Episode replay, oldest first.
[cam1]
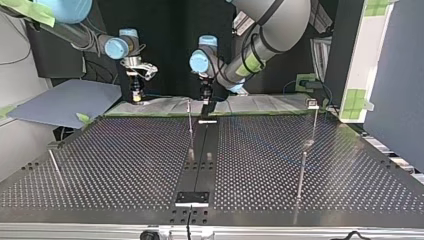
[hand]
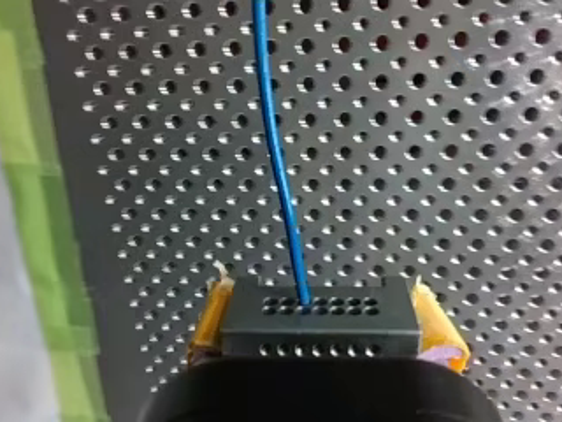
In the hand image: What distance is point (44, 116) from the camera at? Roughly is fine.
33cm

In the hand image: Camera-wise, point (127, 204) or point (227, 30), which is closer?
point (227, 30)

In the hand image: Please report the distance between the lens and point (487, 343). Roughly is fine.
35cm

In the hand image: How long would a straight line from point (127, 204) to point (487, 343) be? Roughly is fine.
26cm

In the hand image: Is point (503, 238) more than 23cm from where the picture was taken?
yep

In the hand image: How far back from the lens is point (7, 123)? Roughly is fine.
34cm

